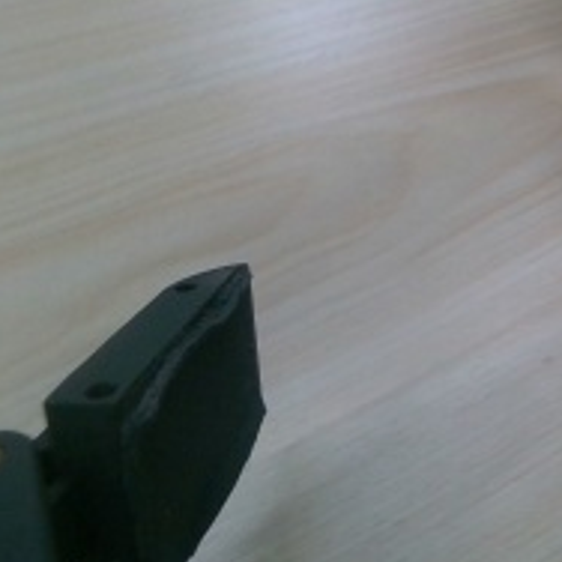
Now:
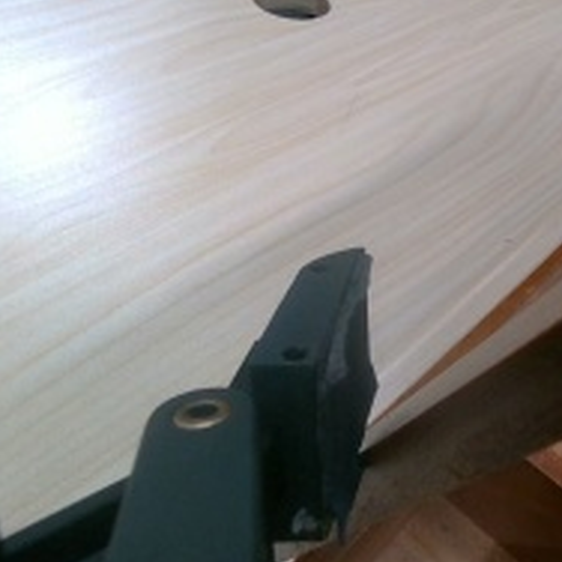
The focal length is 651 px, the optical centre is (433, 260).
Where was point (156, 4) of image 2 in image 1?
out of view
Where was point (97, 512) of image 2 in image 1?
on the gripper
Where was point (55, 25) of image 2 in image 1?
out of view
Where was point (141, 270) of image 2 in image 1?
out of view
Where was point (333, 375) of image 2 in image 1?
on the gripper
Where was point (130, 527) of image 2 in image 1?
on the gripper
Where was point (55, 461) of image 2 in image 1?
out of view
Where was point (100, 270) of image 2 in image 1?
out of view
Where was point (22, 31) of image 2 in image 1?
out of view
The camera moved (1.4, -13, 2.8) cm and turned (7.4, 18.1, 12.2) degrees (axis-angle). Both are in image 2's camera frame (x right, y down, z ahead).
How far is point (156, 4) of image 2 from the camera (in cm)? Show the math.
Match in image 1: out of view, so can't triangulate
Depth by eye: about 38.4 cm
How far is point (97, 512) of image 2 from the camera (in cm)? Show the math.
Match in image 1: it moves with the camera, so can't triangulate
Depth by eye: about 6.7 cm
